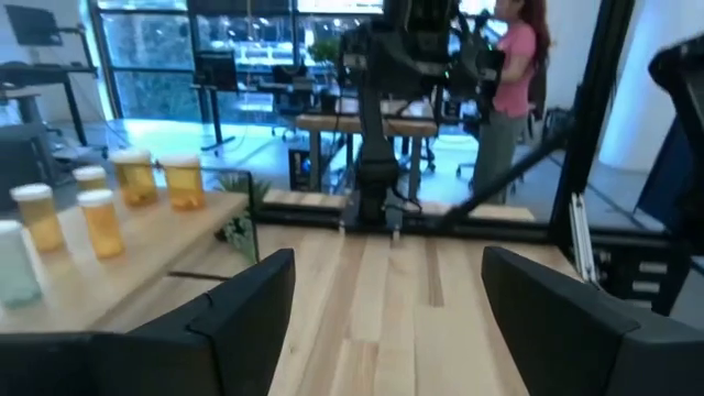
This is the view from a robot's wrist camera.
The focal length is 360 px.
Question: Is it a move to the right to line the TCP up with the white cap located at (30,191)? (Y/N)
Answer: N.

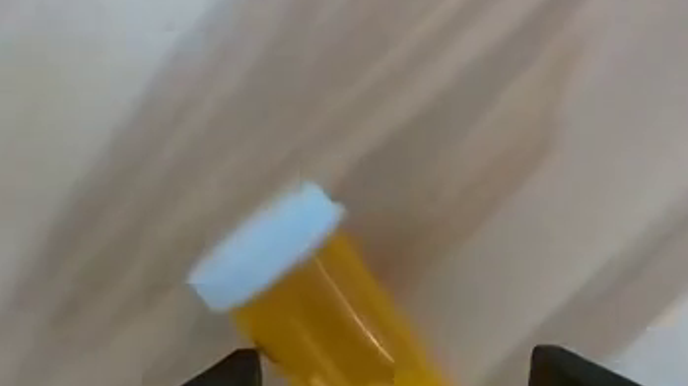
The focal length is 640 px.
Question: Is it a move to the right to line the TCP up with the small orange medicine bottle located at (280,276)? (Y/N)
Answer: N.

